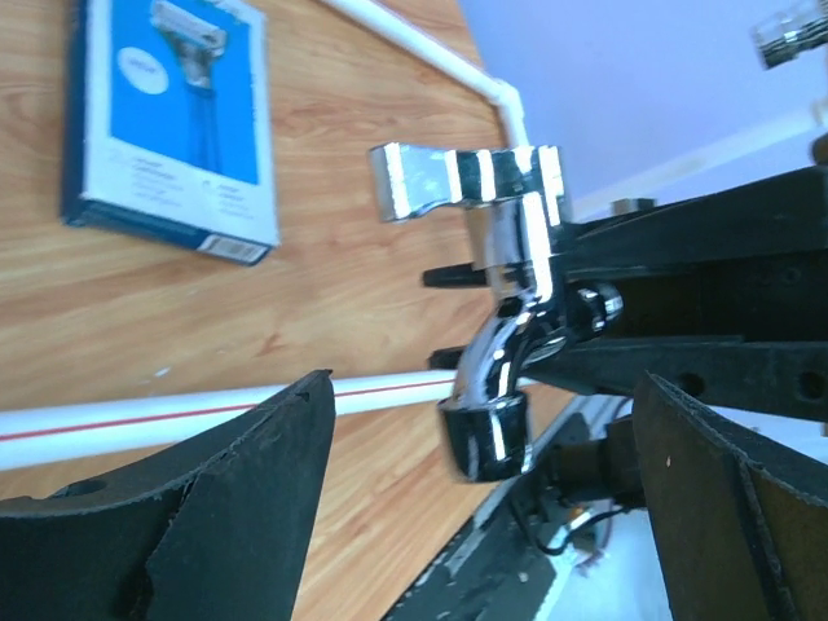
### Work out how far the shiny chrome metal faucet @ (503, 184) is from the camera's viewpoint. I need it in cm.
15cm

